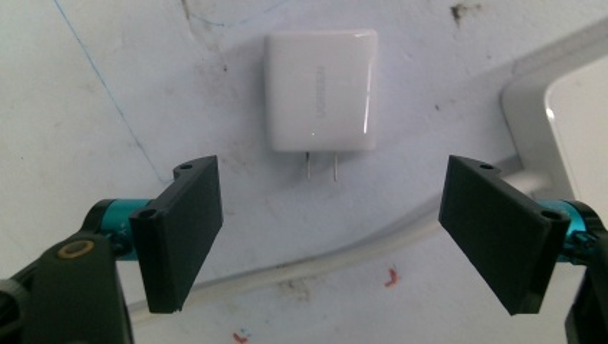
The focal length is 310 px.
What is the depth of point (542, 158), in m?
0.13
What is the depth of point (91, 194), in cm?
16.8
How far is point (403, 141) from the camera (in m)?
0.15
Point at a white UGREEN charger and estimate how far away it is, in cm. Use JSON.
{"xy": [320, 62], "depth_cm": 12.1}
